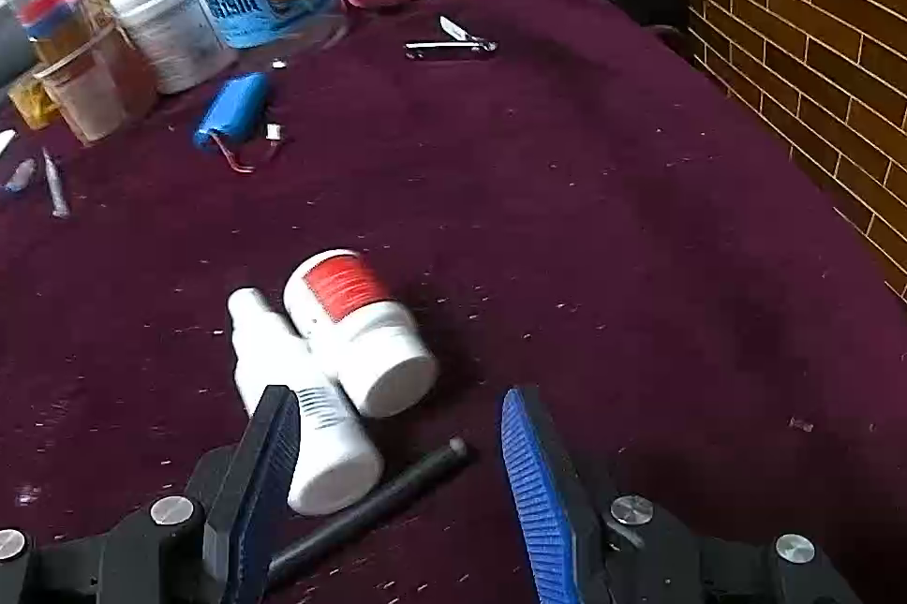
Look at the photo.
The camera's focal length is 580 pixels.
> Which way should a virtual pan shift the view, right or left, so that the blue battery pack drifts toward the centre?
Left
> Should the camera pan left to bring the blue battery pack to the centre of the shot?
Yes
